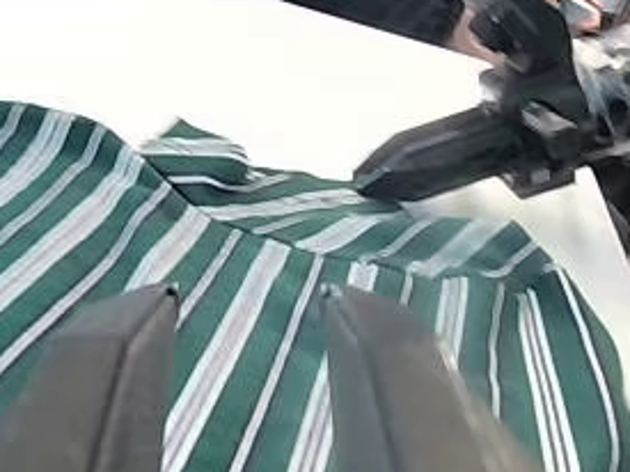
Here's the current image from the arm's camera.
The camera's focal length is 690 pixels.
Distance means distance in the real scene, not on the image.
How far off is the spot at pixel (58,452) from the spot at pixel (241,166)?

I'd say 27.9 centimetres.

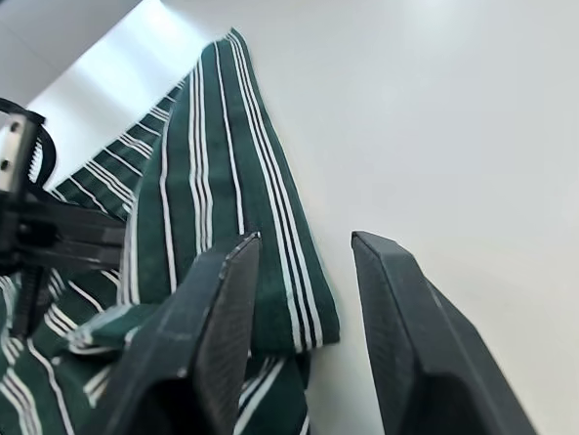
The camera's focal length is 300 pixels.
How far off is the spot at pixel (323,194) from the spot at pixel (324,268)?

I'd say 4.2 centimetres.

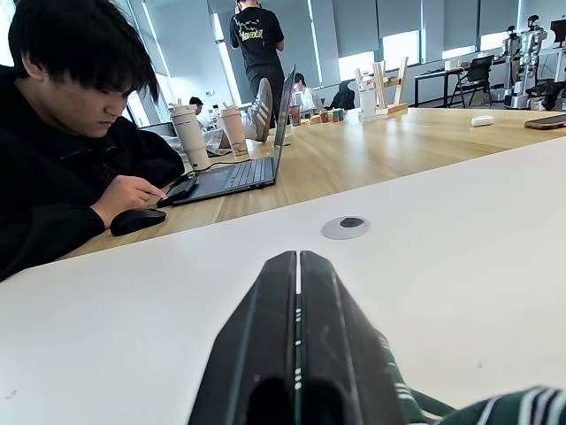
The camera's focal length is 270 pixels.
How far off is the spot at pixel (470,158) from the spot at pixel (66,354)?

I'd say 58.1 centimetres.

